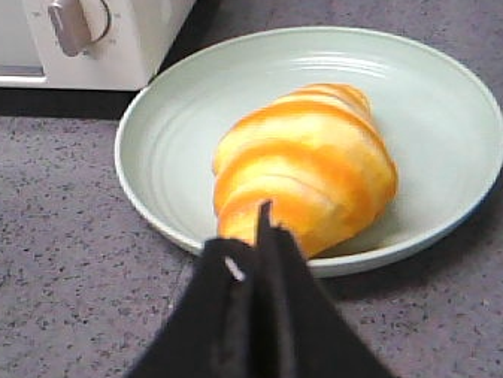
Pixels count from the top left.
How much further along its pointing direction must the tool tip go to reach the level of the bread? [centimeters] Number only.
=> 17.6
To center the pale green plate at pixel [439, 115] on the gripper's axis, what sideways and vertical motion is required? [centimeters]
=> right by 10.4 and down by 8.1
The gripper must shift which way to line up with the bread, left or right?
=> right
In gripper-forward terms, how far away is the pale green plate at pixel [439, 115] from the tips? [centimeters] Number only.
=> 27.0
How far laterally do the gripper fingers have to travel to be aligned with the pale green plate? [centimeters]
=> right by 10.4
